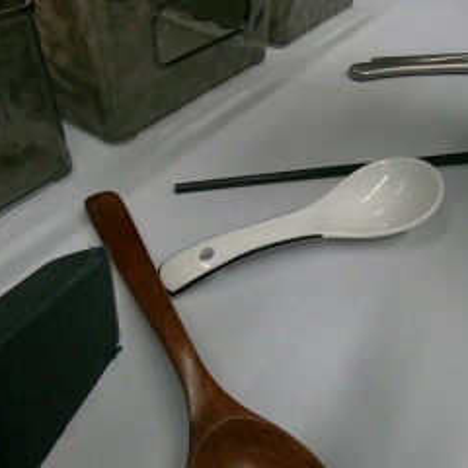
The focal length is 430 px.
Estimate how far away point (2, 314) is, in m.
0.063
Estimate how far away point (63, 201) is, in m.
0.194
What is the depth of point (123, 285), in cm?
16.6
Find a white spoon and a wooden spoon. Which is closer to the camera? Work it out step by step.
White spoon: pixel (385, 199), depth ≈ 20.2 cm
Wooden spoon: pixel (234, 439), depth ≈ 12.1 cm
Compare the depths: 12.1 < 20.2
Answer: wooden spoon
